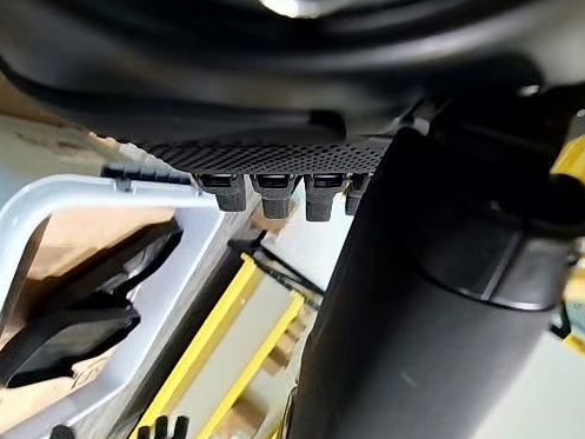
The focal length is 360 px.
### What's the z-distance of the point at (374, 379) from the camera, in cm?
6.5 cm

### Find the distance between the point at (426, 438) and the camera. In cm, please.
6.8 cm

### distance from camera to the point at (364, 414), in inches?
2.7 in

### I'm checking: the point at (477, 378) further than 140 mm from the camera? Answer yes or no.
No

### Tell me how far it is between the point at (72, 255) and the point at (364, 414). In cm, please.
58.0 cm

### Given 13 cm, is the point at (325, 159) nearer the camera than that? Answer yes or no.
Yes

